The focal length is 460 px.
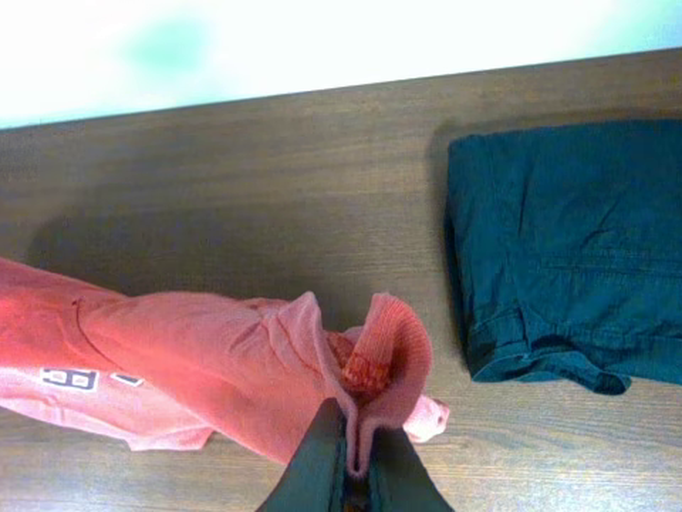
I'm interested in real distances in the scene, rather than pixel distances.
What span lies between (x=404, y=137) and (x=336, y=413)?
19.76 inches

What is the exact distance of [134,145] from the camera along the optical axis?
623 mm

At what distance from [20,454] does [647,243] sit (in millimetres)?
702

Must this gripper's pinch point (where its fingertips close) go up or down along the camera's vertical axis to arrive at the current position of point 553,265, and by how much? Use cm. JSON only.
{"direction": "up", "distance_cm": 2.6}

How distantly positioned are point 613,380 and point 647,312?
70mm

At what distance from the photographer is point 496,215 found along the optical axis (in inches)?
17.45

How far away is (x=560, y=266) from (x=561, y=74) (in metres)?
0.25

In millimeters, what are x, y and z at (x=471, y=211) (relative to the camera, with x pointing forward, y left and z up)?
(448, -127, 44)

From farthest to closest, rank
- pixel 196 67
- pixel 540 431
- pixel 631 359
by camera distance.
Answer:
pixel 196 67, pixel 540 431, pixel 631 359

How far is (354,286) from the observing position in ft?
1.68

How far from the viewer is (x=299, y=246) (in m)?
0.54

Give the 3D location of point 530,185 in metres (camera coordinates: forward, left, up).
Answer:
(0.451, -0.188, 0.070)

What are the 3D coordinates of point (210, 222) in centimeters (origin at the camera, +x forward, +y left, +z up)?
(56.9, 15.9, 4.1)

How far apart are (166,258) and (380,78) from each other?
0.34 meters

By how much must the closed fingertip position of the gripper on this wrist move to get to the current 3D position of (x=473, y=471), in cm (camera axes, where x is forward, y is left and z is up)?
(34.4, -12.6, -17.3)

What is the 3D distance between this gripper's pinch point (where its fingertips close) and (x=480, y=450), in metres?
0.40

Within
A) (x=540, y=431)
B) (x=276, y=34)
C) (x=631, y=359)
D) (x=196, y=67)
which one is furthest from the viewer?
(x=196, y=67)

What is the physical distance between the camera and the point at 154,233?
580 millimetres

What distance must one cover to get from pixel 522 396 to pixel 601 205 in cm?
19.9

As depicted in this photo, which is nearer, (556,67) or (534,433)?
(534,433)

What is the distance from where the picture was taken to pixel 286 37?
1.654 feet

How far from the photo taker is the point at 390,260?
1.681 feet

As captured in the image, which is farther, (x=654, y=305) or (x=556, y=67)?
(x=556, y=67)

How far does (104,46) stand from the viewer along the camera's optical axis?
51.7 centimetres

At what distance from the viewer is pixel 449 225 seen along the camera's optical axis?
0.50m

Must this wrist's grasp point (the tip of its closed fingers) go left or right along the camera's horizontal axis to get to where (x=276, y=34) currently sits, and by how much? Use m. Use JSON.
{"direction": "left", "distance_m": 0.073}
